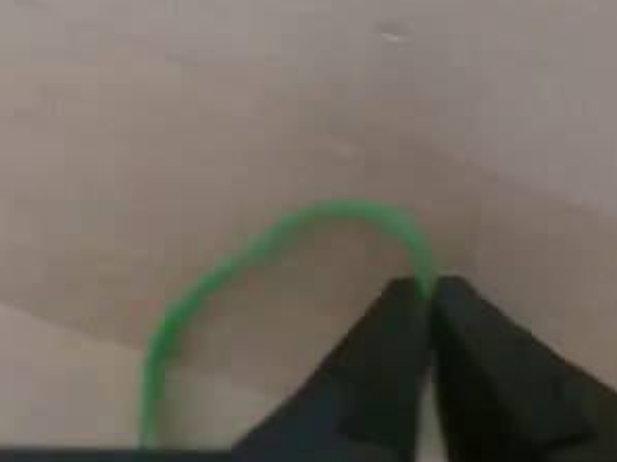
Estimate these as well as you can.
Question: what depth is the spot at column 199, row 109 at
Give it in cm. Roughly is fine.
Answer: 10 cm

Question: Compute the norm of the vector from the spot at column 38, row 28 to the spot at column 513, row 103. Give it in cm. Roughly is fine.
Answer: 7 cm

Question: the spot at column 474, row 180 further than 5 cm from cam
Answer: yes

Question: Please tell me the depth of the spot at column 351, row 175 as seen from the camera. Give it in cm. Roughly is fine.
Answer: 10 cm

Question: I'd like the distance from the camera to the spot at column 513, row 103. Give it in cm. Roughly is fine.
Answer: 10 cm

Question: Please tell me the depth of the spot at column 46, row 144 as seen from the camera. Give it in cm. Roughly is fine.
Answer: 10 cm

